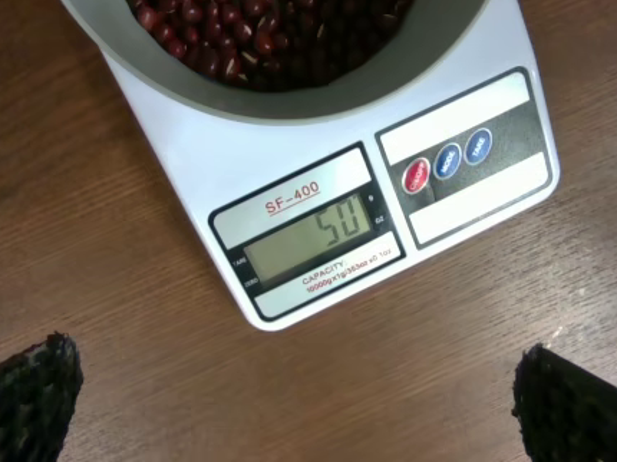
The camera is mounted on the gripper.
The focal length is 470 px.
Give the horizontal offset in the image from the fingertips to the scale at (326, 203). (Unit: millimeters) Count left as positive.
-9
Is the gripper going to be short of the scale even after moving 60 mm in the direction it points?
Yes.
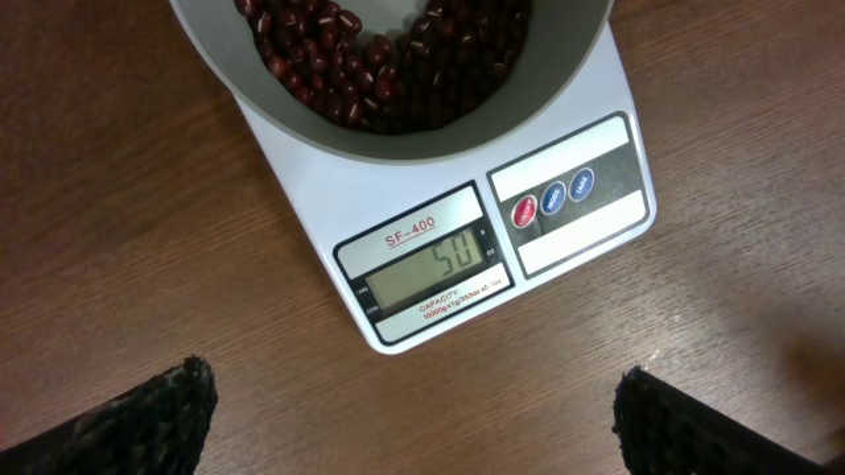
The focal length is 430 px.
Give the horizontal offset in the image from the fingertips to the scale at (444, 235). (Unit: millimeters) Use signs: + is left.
-10
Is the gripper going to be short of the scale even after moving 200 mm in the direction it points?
No.
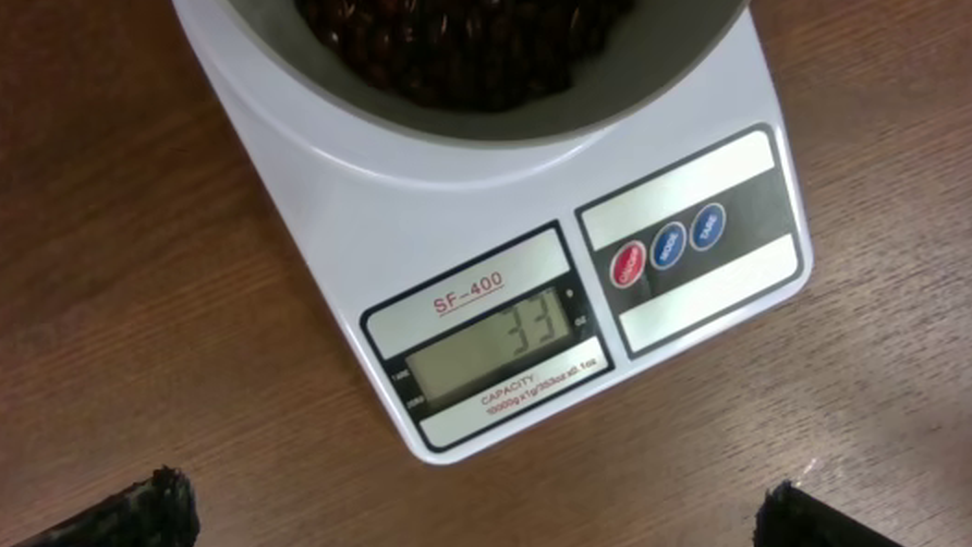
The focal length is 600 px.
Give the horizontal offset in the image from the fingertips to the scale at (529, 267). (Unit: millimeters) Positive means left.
-14
